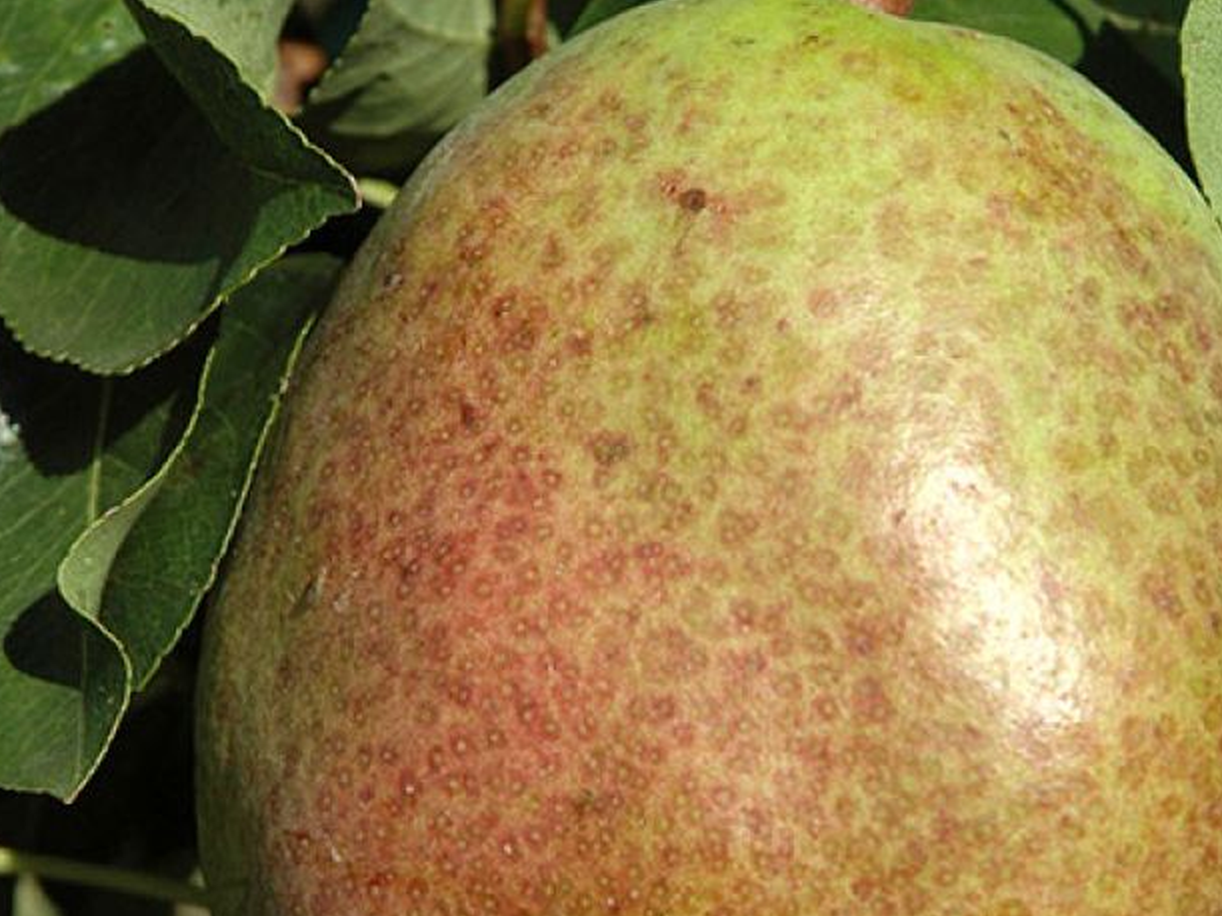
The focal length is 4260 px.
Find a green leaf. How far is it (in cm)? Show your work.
Location: (199, 477)
Opposite edges: (111, 637), (311, 257)
Size in pixels = √((311 - 111)² + (637 - 257)²) = 429 px
True size ≈ 3.0 cm
Distance = focal length · true size / size in pixels = 4260 · 3.0 / 429 = 29.8 cm
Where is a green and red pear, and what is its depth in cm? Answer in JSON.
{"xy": [801, 713], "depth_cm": 27.1}
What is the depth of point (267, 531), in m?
0.294
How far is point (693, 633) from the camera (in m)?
0.272
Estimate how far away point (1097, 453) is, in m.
0.278
